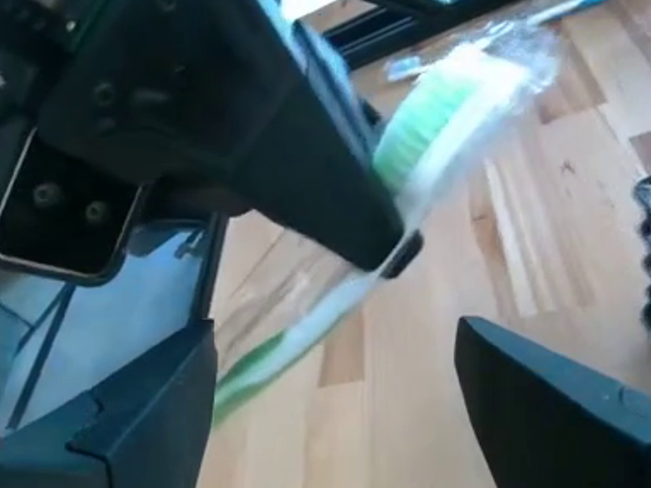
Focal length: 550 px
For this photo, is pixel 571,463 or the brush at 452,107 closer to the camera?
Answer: Pixel 571,463.
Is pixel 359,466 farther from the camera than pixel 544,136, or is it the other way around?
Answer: Pixel 544,136.
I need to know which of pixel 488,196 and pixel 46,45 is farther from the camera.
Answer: Pixel 488,196.
